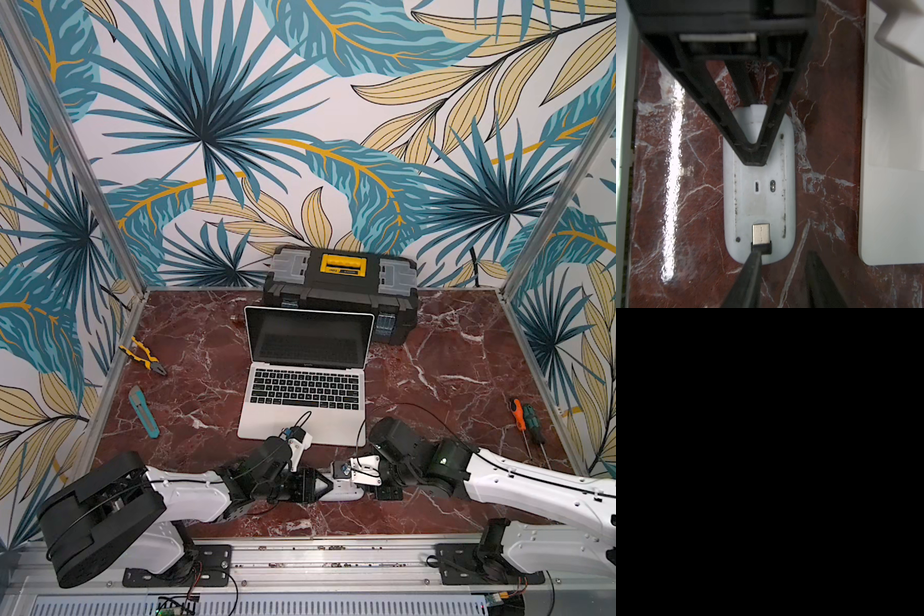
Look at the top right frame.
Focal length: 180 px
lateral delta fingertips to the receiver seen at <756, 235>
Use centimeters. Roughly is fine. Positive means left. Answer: 2
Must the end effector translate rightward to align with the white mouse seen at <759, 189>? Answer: No.
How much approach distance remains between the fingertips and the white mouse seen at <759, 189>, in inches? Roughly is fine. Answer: 2
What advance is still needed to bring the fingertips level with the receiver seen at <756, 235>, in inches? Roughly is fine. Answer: 1
